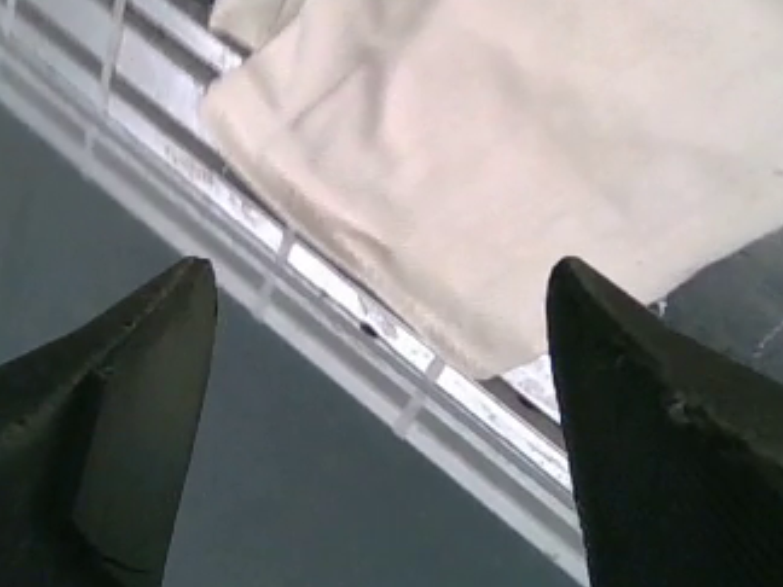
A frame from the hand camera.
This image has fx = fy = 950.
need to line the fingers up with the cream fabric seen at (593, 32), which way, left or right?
right
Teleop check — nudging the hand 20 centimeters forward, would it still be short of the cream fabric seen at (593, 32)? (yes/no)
No.
